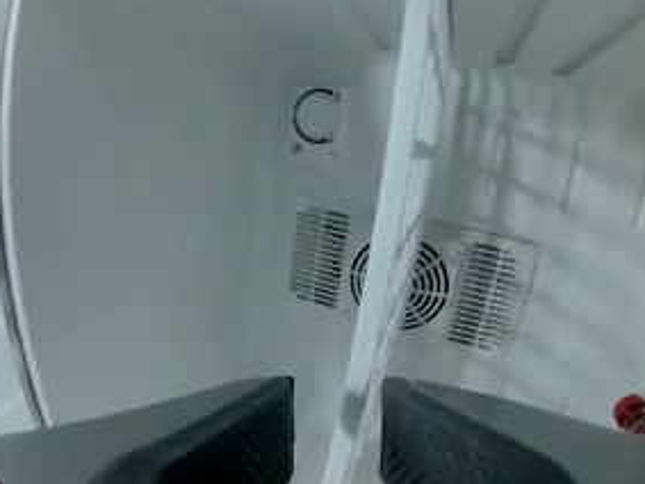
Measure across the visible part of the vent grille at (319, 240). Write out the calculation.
Physical size ≈ 8.3 cm
Edge pixels: (311, 300), (325, 207)
Size in the image = sqrt((325 - 311)^2 + (300 - 207)^2) = 94 px
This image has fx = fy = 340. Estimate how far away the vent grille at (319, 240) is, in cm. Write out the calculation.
Depth = focal length * physical size / size in the image = 340 * 8.3 / 94 = 30.0 cm
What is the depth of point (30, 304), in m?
0.138
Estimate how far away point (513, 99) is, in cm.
23.7
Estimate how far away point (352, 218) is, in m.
0.275
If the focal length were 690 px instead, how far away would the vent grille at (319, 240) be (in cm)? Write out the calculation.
Depth = focal length * physical size / size in the image = 690 * 8.3 / 94 = 60.9 cm
